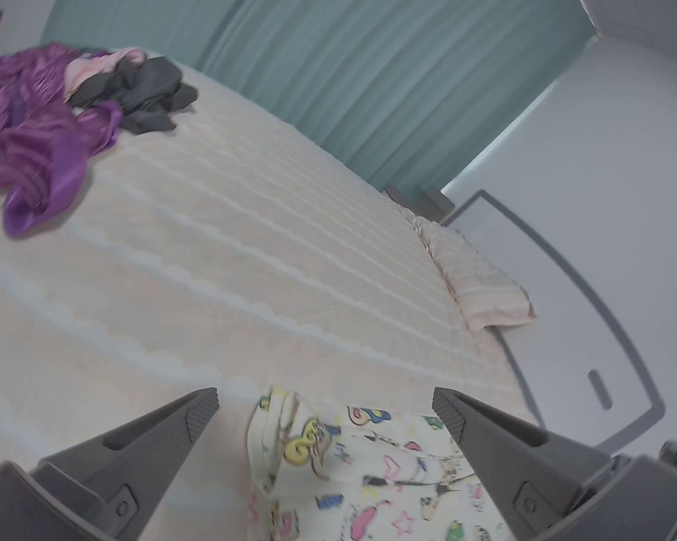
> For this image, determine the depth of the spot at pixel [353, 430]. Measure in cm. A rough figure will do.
17 cm
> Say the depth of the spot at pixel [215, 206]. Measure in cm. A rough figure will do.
26 cm
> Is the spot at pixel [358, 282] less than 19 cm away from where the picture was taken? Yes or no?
no
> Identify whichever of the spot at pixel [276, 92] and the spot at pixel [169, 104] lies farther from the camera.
the spot at pixel [276, 92]
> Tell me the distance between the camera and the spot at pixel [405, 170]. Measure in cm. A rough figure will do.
154 cm
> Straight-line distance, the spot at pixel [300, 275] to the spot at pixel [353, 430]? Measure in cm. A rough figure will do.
18 cm
